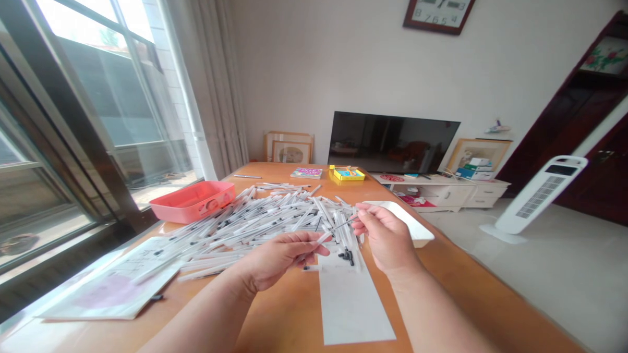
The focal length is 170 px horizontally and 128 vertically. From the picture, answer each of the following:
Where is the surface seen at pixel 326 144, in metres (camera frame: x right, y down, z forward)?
(0.126, -0.427, 1.682)

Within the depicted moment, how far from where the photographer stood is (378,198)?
27.63 inches

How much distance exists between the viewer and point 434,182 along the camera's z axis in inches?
72.24

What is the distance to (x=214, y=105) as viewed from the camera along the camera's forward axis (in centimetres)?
102.6

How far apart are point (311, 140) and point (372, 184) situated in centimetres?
111.8

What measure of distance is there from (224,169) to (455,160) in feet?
8.683

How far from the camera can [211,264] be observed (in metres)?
0.349

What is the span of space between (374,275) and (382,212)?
0.596ft

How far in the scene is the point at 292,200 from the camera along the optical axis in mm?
617

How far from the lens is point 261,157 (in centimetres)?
185.9

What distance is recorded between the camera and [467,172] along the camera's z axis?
2038 mm

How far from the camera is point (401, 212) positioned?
1.616 ft

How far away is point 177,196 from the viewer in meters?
0.566

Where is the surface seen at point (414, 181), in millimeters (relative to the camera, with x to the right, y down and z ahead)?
(1096, 75, 1759)

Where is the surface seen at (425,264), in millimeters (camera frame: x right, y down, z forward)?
(246, 258, 349)
